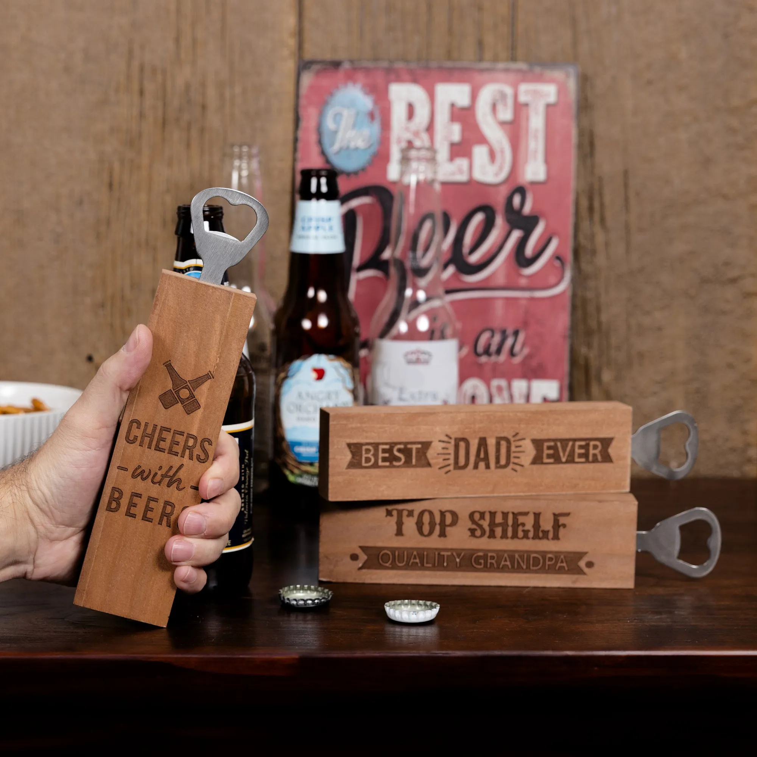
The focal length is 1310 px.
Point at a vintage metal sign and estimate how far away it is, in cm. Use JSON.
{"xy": [477, 201], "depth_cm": 94.1}
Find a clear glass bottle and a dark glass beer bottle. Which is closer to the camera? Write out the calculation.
Clear glass bottle: pixel (265, 308), depth: about 92.5 cm
Dark glass beer bottle: pixel (234, 420), depth: about 69.6 cm
Comparison: 69.6 < 92.5
Closer to the camera: dark glass beer bottle
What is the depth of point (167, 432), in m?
0.636
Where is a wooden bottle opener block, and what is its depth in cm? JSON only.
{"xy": [164, 446], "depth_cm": 63.7}
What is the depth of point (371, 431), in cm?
70.5
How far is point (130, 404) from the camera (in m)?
0.637
